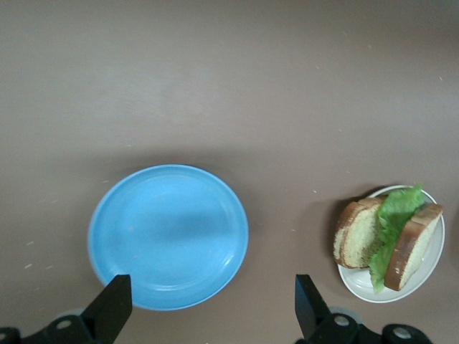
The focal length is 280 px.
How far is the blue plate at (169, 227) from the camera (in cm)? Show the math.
Real size ≈ 20.1 cm
Edge pixels: (88, 237), (247, 237)
Size in the image = 247 − 88 = 159 px
Distance = focal length × real size ÷ size in the image = 280 × 20.1 ÷ 159 = 35.4 cm
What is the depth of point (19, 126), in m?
0.318
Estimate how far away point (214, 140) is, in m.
0.371
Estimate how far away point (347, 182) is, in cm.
42.9
